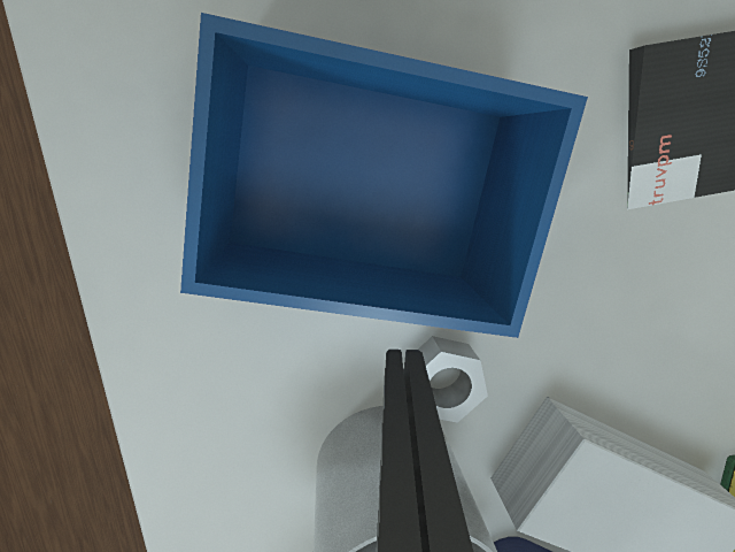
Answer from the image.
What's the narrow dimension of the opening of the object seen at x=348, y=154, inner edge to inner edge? 3.2in
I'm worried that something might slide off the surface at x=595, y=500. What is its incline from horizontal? 0°
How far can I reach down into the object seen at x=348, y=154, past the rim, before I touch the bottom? 2.6in
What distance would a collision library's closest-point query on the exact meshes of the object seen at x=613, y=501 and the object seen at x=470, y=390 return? 1.8in
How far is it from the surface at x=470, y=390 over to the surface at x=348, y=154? 5.5in
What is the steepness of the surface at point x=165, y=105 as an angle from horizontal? 0°
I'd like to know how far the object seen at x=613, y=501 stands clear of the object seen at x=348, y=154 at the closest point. 3.6in
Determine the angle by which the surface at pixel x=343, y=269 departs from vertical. 0°
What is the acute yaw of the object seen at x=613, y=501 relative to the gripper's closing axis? 27°
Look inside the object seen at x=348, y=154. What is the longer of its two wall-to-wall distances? 4.7in
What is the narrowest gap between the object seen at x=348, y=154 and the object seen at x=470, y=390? 1.3in
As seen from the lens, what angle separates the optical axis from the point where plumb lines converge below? 17°
